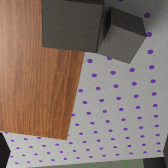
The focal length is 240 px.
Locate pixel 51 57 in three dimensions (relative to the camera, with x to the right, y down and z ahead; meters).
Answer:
(-0.038, -0.032, 0.282)

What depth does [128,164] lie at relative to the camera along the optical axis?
6.916 ft

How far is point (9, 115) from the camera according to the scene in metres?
0.364

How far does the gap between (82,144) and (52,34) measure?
9.86 inches

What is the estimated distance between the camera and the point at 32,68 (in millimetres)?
297

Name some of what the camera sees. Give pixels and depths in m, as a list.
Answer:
- cube [121, 35]: 0.215 m

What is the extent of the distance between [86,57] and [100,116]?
11.0 cm

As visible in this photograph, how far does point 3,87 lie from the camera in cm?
32.4

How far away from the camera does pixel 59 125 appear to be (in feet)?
1.231

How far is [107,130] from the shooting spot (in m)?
0.377

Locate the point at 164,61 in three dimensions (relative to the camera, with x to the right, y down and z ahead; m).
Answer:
(0.095, -0.026, 0.277)

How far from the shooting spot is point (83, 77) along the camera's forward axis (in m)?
0.303

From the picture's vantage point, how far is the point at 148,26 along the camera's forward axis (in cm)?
24.6
